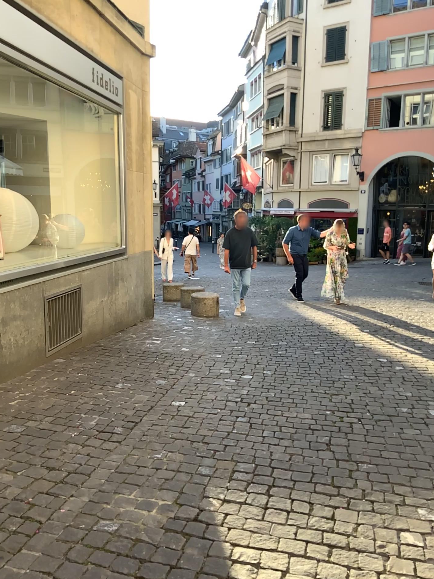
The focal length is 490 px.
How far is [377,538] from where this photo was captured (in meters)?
2.15

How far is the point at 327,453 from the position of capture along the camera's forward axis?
299cm

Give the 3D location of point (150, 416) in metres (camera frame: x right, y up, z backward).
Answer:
(-0.47, -0.91, -3.49)

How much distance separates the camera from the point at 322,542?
2111 mm

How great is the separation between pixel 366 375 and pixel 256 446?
2.00m

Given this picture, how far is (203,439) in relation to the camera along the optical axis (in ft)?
10.3

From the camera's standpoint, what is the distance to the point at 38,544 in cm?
205

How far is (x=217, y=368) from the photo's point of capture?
15.7 feet

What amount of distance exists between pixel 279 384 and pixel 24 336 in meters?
2.29

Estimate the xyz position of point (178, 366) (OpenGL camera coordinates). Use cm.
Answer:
(-38, -76, -480)

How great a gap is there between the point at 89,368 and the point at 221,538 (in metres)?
2.73

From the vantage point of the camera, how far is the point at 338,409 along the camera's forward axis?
3.75 meters

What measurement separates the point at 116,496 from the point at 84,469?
0.35m

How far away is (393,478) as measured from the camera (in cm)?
268

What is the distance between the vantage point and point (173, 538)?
2.12 metres

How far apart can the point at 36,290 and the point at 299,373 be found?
2570 mm

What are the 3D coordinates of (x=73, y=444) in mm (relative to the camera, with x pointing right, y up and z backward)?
(-879, -945, -2989)

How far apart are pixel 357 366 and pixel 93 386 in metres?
2.61
